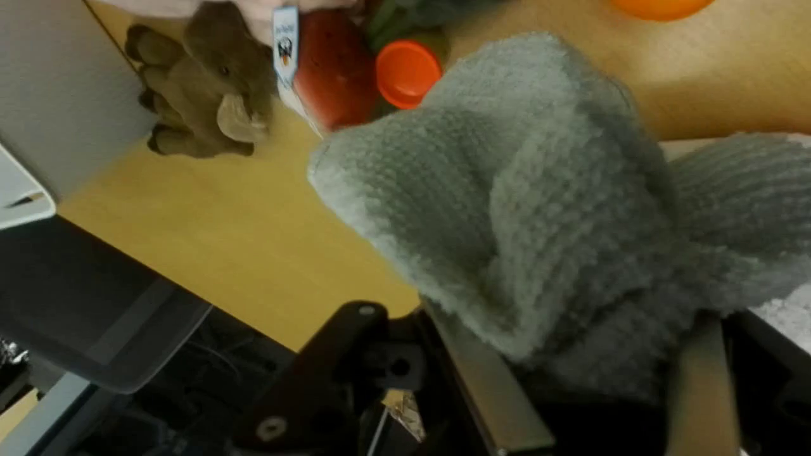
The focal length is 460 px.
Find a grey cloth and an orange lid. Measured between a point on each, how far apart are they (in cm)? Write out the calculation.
Grey cloth: pixel (600, 284), depth ≈ 9.6 cm
Orange lid: pixel (409, 68), depth ≈ 33.1 cm
Offset in the image plane ≈ 13.2 cm
Depth offset = 33.1 − 9.6 = 23.5 cm
Distance = √(offset in the image plane² + depth offset²) = √(13.2² + 23.5²) = 27.0 cm
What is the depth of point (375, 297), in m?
0.617
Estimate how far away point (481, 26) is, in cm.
35.0
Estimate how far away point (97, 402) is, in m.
2.492
